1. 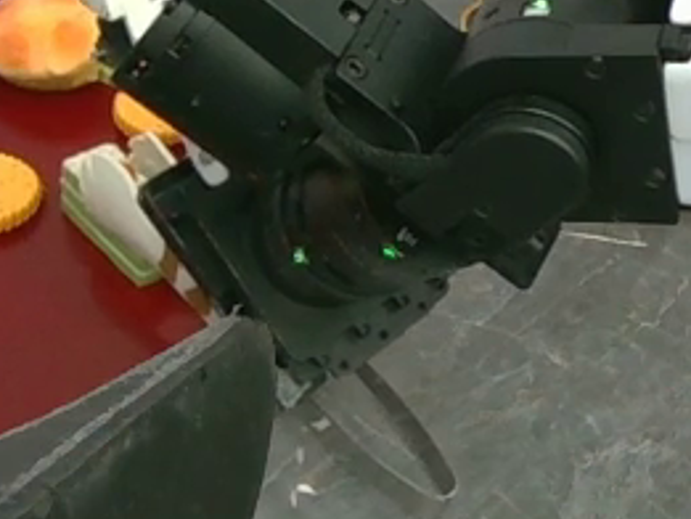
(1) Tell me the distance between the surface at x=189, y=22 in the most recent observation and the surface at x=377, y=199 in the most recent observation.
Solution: 71 millimetres
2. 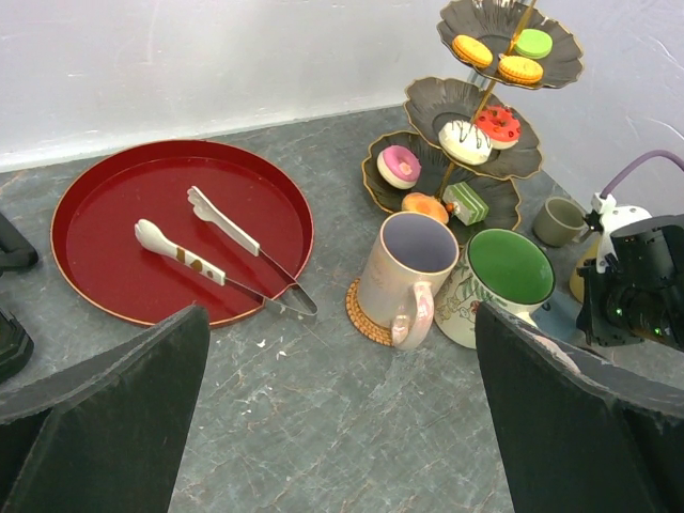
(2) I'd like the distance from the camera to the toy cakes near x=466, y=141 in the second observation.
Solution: 561 millimetres
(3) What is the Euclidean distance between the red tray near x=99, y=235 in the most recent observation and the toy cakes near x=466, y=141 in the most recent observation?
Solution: 454 millimetres
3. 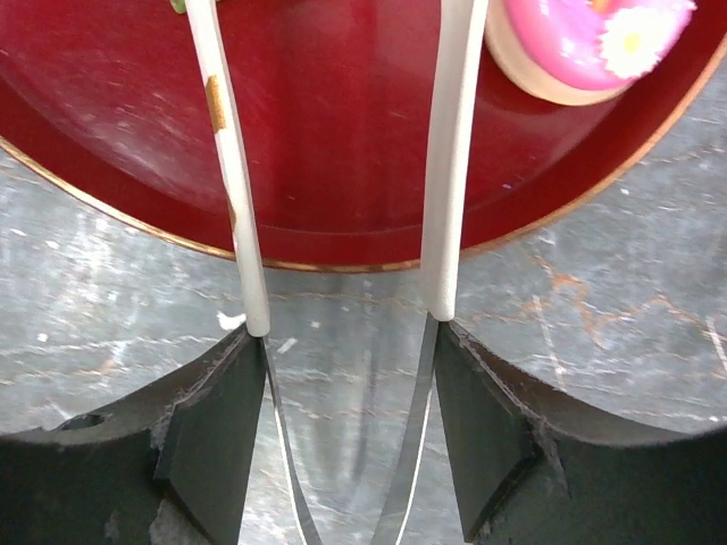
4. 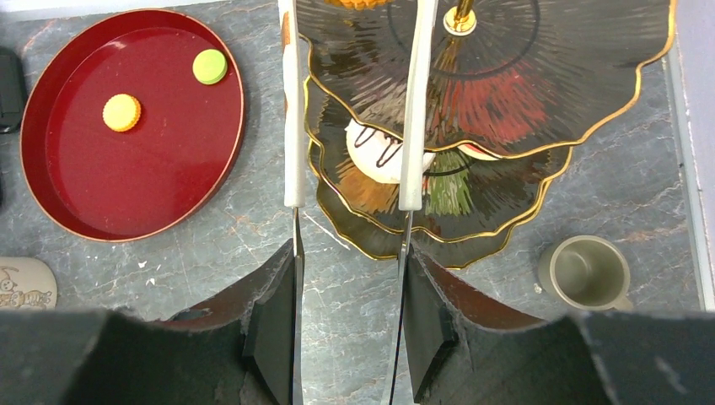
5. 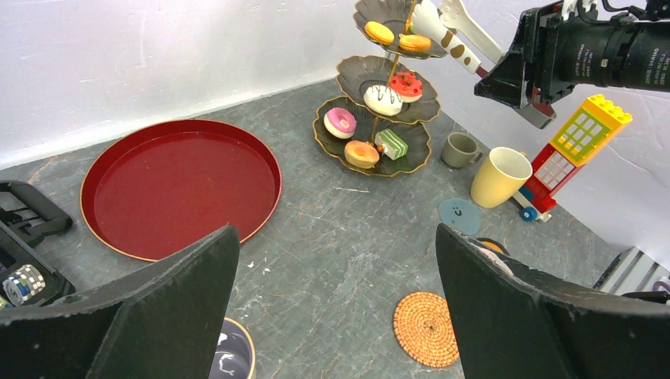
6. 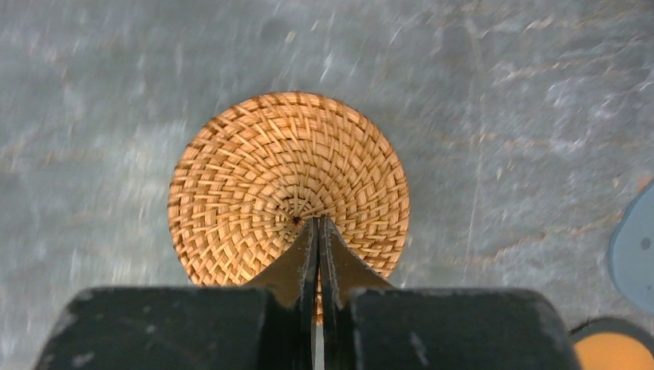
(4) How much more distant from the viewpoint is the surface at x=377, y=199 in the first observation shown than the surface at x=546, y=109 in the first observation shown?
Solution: 53 millimetres
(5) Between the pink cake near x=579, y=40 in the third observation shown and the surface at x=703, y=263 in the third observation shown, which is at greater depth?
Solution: The surface at x=703, y=263 in the third observation shown
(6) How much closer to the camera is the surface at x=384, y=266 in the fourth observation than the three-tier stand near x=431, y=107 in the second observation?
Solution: 196 millimetres
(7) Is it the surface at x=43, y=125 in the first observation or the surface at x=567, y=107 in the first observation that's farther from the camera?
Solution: The surface at x=43, y=125 in the first observation
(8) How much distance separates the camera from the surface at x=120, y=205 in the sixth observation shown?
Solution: 143 millimetres
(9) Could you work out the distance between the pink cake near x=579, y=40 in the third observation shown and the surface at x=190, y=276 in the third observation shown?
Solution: 149 millimetres
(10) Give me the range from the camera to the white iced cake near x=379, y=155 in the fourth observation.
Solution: 261 millimetres
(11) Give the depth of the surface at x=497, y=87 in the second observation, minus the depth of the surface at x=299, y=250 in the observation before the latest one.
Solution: 385 millimetres
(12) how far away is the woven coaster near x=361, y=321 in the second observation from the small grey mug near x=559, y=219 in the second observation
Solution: 378 millimetres
